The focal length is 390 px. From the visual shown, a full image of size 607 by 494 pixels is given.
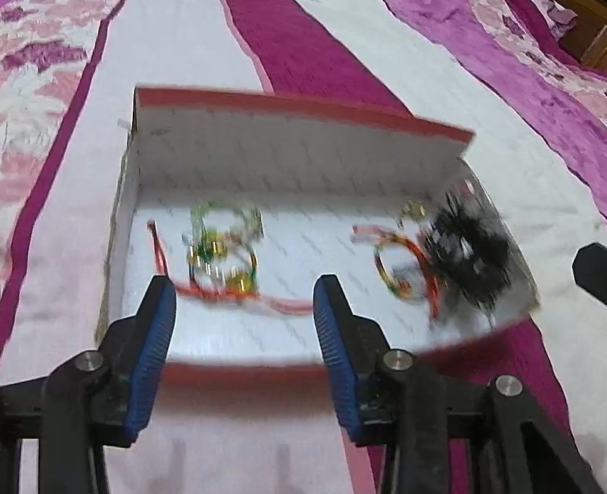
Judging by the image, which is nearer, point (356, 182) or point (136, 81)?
point (356, 182)

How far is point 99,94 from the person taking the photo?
32.7 cm

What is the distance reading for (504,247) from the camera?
0.252 m

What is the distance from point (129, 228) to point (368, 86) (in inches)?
14.66

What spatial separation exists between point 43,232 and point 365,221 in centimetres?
24.0

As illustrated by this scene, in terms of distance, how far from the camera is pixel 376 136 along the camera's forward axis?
281mm

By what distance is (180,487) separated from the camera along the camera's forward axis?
15.6cm

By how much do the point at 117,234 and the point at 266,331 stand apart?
0.334 ft

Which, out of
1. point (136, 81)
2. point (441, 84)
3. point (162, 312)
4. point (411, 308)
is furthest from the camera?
point (441, 84)

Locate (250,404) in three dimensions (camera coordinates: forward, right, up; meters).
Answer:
(0.194, -0.025, -0.085)

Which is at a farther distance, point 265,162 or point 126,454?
point 265,162

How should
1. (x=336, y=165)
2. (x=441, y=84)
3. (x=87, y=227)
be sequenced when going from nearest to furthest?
1. (x=87, y=227)
2. (x=336, y=165)
3. (x=441, y=84)

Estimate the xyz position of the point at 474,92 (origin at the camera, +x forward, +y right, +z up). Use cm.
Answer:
(56.8, 29.9, 24.5)

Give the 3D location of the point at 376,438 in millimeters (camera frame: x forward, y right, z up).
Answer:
(71, 16, -39)

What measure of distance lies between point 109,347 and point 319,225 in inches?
8.76

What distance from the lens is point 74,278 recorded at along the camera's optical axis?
8.16 inches

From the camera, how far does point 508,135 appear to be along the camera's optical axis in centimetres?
49.4

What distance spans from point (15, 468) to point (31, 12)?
2.345ft

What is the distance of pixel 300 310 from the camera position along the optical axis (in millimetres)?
239

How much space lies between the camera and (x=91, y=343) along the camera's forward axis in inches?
7.36

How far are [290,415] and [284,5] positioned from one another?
0.770 meters

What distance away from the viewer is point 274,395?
200 mm

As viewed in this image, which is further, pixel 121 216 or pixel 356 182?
pixel 356 182
